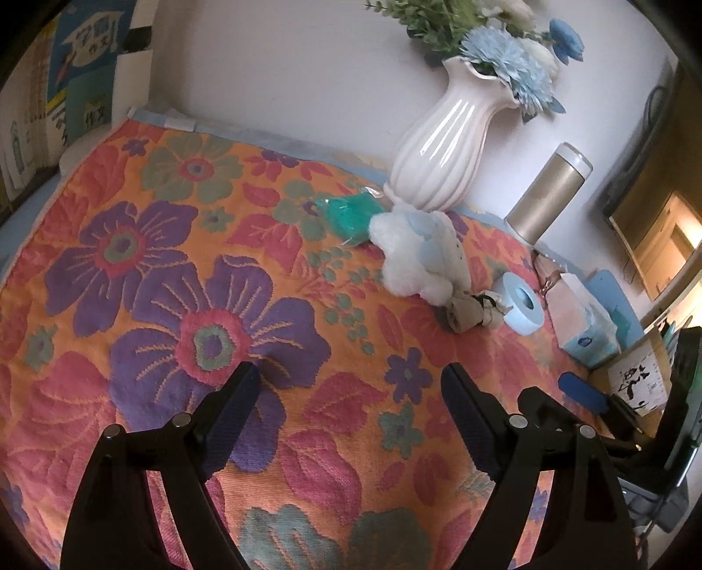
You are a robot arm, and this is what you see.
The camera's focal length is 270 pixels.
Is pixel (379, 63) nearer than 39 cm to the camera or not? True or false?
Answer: True
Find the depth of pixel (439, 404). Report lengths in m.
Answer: Around 0.146 m
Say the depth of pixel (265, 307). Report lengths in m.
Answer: Around 0.142 m
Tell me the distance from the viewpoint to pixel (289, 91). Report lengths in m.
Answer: Around 0.256 m
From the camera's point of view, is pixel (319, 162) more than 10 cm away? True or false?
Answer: True
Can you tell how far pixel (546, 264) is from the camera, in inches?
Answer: Around 11.7 in
